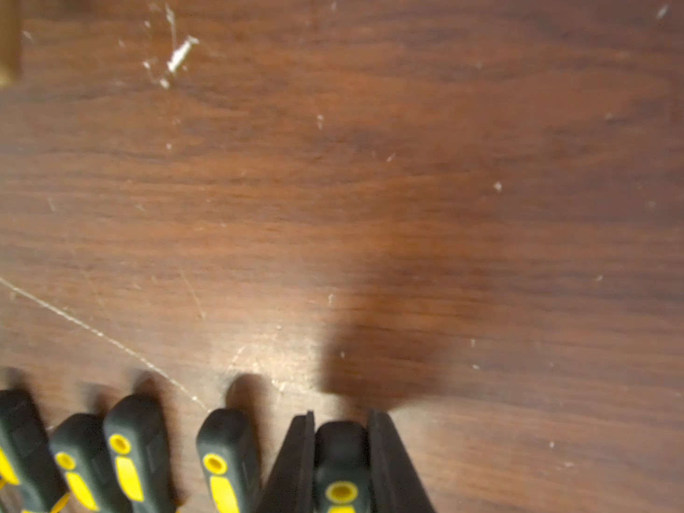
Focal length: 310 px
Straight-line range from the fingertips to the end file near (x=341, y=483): 19 mm.
